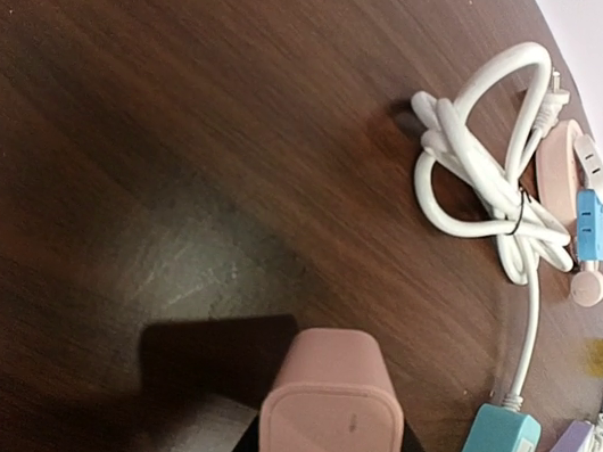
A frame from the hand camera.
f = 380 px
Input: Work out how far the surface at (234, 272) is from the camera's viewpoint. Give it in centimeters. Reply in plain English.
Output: The camera is separated from the surface at (234, 272) by 11.1 cm.
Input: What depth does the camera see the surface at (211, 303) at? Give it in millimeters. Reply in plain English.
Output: The estimated depth of the surface at (211, 303) from the camera is 105 mm.
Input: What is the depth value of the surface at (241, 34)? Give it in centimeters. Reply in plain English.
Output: The surface at (241, 34) is at a depth of 11.5 cm.
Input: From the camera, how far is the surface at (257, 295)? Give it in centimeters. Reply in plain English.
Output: From the lens, the surface at (257, 295) is about 11.5 cm away.
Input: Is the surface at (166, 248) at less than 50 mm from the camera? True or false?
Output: false
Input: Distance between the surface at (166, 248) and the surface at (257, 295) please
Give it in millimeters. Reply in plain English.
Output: From the surface at (166, 248) to the surface at (257, 295) it is 32 mm.
